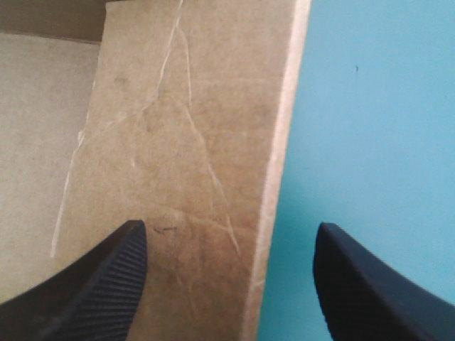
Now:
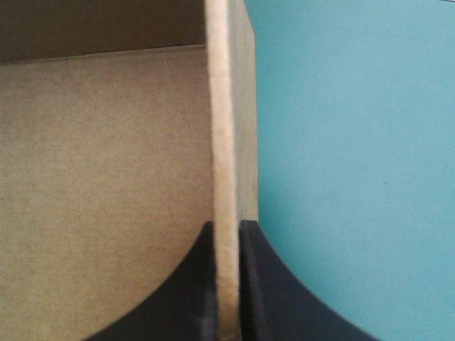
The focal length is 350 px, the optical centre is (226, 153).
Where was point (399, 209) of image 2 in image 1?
[349, 112]
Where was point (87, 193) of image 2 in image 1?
out of view
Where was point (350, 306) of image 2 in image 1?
hidden
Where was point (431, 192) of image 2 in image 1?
[400, 89]
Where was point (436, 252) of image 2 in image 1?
[391, 179]
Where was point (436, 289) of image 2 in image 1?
[381, 233]
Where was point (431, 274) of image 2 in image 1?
[379, 211]
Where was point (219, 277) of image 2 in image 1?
moved
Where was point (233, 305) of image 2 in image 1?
moved
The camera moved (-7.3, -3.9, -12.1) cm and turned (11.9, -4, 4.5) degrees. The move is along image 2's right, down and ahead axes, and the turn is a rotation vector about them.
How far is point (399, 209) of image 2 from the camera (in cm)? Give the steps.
Same point in image 1: (349, 112)
Lens distortion: small
Corrected for the turn = (349, 112) rotated by (-11.9, 4, -4.5) degrees = (376, 174)
Shift in y = 174 - 209 = -35 px
Pixels from centre = 174 - 153 = 21 px
Depth = (focal length × move down - pixels from centre × move ahead) / shift = (350 × (-3.9) - 21 × (-12.1)) / (-35) = (-1365 - (-254.1)) / (-35) = -1110.9 / (-35) = 31.7 cm
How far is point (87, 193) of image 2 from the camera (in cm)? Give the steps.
Same point in image 1: out of view, so can't triangulate
Estimated depth ≈ 19.0 cm
